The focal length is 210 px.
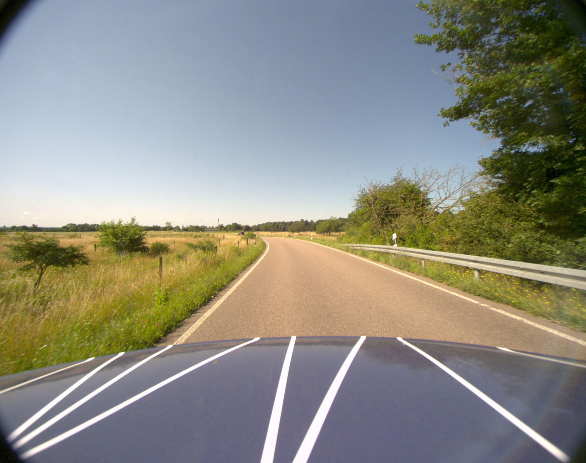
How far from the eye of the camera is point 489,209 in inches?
303

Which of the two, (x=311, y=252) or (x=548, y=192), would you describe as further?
(x=311, y=252)

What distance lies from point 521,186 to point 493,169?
1454 millimetres

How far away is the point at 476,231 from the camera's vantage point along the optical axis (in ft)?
24.2

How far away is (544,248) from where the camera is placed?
5570 millimetres

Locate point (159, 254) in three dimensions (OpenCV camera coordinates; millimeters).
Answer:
(-12740, 1926, 19537)

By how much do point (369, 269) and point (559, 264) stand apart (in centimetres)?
480

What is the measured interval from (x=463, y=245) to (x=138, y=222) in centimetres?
2419

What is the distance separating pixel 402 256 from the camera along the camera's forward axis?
27.7 feet

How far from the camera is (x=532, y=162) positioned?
5820 millimetres

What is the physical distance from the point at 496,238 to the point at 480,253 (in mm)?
784

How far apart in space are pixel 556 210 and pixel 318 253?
431 inches

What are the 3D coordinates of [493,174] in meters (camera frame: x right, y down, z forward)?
(6.69, -1.98, 6.89)

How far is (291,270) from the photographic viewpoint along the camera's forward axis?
344 inches

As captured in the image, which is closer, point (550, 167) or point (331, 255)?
point (550, 167)

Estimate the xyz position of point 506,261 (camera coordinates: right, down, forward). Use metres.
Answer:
(6.49, 0.85, 6.29)

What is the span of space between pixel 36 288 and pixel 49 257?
1.29m

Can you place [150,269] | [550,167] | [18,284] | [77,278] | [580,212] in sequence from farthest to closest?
[150,269]
[77,278]
[18,284]
[550,167]
[580,212]

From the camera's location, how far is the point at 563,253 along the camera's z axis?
4.86 m

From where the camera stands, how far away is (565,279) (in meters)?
4.85

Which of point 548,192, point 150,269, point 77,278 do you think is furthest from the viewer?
point 150,269

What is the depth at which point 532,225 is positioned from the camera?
5634 millimetres

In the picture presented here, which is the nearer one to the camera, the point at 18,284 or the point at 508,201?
the point at 508,201
